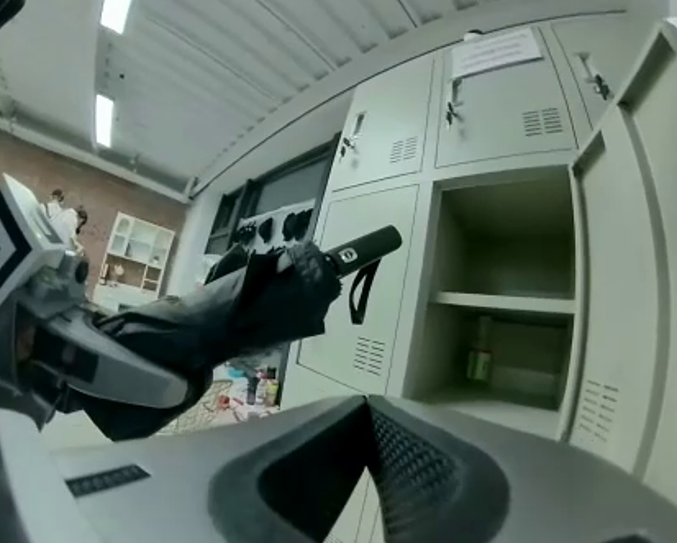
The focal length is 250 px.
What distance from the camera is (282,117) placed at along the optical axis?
2.13 metres

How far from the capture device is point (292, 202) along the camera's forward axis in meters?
2.40

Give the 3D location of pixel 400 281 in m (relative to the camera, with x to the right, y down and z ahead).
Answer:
(0.111, 0.018, 0.433)

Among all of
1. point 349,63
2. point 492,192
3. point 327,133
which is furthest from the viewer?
point 327,133

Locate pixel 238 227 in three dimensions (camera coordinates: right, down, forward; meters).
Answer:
(-1.248, -0.549, 3.010)

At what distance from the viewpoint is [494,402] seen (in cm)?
43.3

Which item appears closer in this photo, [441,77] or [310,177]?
[441,77]

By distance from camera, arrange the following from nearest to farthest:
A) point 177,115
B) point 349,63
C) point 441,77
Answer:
point 441,77, point 349,63, point 177,115

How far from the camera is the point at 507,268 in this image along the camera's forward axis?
0.64 m

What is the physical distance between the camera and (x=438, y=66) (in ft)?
1.67

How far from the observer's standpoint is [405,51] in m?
1.24

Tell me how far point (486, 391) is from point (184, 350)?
646mm

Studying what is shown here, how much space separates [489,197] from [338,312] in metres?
0.39

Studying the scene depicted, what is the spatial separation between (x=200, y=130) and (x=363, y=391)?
338.1 centimetres

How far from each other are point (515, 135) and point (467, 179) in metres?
0.12

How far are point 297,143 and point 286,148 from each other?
7.00 inches

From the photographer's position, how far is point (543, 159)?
0.30 m

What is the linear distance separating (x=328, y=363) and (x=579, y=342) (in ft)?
1.45

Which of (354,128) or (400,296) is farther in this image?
(354,128)

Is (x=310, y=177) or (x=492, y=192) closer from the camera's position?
(x=492, y=192)

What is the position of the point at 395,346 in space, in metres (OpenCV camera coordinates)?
(0.097, 0.130, 0.405)

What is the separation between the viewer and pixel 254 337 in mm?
176

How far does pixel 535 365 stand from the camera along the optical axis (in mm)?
508
